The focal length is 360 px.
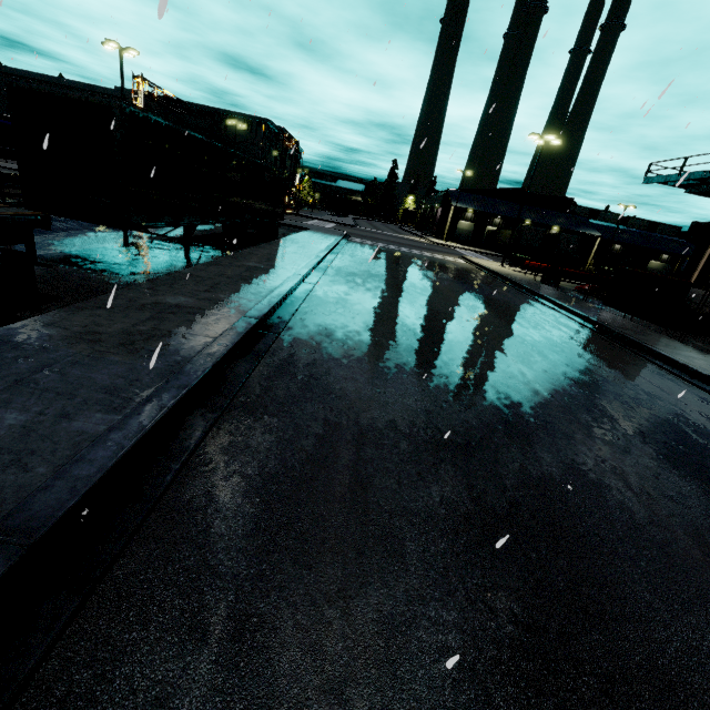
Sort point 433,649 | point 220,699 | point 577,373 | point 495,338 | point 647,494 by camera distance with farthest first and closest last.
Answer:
point 495,338 → point 577,373 → point 647,494 → point 433,649 → point 220,699

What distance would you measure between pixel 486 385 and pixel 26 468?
6.44 m

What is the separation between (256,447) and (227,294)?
5.12 metres

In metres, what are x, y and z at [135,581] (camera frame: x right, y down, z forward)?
(-1.50, 1.55, 2.43)

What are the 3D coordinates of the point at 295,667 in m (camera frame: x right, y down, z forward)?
(-0.36, 1.90, 2.16)

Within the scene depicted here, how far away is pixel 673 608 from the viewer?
9.97 feet

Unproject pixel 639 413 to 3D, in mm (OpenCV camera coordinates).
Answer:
(5539, 1134, 6910)

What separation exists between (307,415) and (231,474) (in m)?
1.38

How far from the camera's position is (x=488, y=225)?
6128 centimetres

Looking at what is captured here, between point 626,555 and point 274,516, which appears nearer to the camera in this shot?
point 274,516

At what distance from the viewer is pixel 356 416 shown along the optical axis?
488 centimetres

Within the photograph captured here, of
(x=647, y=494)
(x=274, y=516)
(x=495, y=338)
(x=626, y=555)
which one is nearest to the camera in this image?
(x=274, y=516)

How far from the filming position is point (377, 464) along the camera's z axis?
13.3 feet

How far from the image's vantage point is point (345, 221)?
56.2m

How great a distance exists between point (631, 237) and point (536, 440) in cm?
7803

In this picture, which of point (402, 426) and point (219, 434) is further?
point (402, 426)

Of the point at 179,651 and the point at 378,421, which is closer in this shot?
the point at 179,651

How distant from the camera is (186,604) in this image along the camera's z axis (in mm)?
2365

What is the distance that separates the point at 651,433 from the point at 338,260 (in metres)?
14.7

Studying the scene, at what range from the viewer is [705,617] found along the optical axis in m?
3.02

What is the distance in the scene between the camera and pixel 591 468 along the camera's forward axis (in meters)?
4.79

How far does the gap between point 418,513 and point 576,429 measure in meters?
3.75

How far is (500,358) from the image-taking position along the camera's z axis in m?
8.38
